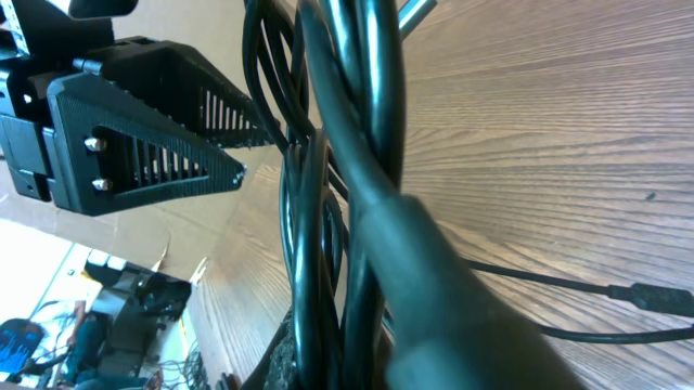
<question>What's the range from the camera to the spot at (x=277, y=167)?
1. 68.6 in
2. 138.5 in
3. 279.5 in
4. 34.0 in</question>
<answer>4.</answer>
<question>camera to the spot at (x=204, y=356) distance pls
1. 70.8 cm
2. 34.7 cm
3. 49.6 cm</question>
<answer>1.</answer>
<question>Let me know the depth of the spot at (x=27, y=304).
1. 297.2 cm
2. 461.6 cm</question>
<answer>1.</answer>
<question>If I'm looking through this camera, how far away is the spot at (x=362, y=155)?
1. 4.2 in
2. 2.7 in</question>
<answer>2.</answer>
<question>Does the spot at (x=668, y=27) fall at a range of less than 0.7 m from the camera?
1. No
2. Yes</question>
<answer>2.</answer>
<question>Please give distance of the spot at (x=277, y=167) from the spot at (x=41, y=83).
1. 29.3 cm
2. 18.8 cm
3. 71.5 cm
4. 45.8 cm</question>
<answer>3.</answer>
